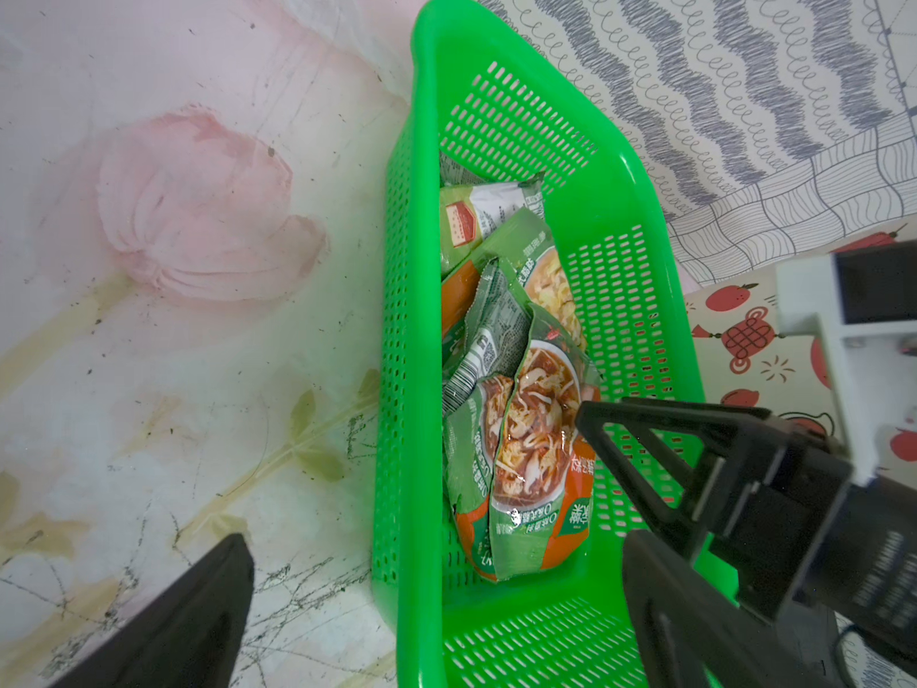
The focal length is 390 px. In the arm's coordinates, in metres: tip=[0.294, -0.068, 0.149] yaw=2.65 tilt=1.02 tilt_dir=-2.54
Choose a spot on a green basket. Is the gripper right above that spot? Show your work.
Green basket: pixel (542, 629)
Going straight down, the gripper lands at: (283, 530)
Gap right in the picture: about 0.156 m
Gap up in the picture: about -0.056 m
Picture right, in the arm's axes = (cos(yaw), sin(yaw)) = (cos(2.65), sin(2.65)) = (-0.882, 0.472)
Picture up, in the arm's axes = (-sin(yaw), cos(yaw)) = (-0.472, -0.882)
Move = gap right * picture right + gap up * picture up = 0.156 * (-0.882, 0.472) + (-0.056) * (-0.472, -0.882) = (-0.111, 0.123) m
New position = tip + move = (0.294, -0.068) + (-0.111, 0.123) = (0.183, 0.055) m
Length of the move = sqrt((-0.111)^2 + 0.123^2) = 0.166 m
Lined up (within 0.02 m)? 0.166 >= 0.02, so no
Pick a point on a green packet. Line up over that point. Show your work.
Green packet: pixel (488, 352)
Going straight down, the gripper lands at: (283, 530)
Gap right in the picture: about 0.079 m
Gap up in the picture: about 0.084 m
Picture right, in the arm's axes = (cos(yaw), sin(yaw)) = (cos(2.65), sin(2.65)) = (-0.882, 0.472)
Picture up, in the arm's axes = (-sin(yaw), cos(yaw)) = (-0.472, -0.882)
Move = gap right * picture right + gap up * picture up = 0.079 * (-0.882, 0.472) + 0.084 * (-0.472, -0.882) = (-0.109, -0.037) m
New position = tip + move = (0.294, -0.068) + (-0.109, -0.037) = (0.185, -0.105) m
Length of the move = sqrt((-0.109)^2 + (-0.037)^2) = 0.115 m
Lined up already (within 0.02 m)? 0.115 >= 0.02, so no
